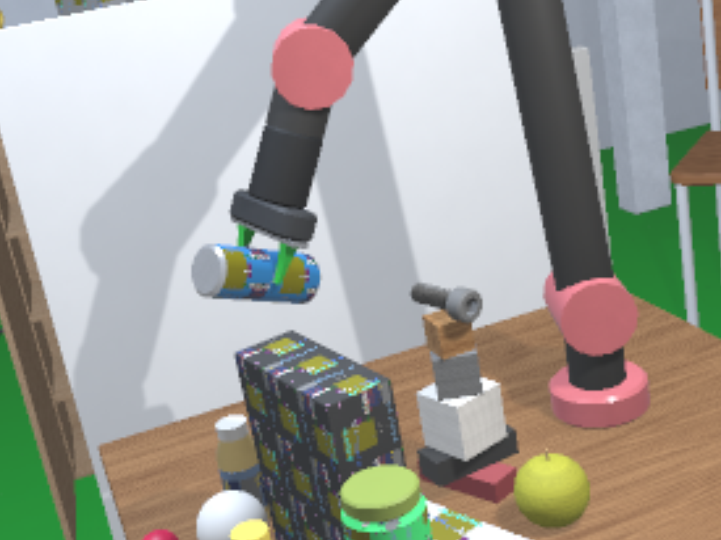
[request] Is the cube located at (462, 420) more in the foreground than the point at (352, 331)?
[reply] yes
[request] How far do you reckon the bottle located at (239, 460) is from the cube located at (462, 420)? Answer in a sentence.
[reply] They're about 21.7 cm apart.
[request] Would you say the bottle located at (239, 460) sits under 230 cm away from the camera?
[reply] yes
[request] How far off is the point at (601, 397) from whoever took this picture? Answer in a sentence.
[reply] The camera is 117.5 cm from the point at (601, 397).
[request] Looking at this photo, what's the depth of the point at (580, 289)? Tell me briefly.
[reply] Roughly 113.8 cm.
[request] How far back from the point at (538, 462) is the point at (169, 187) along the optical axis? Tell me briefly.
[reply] Approximately 44.6 cm.
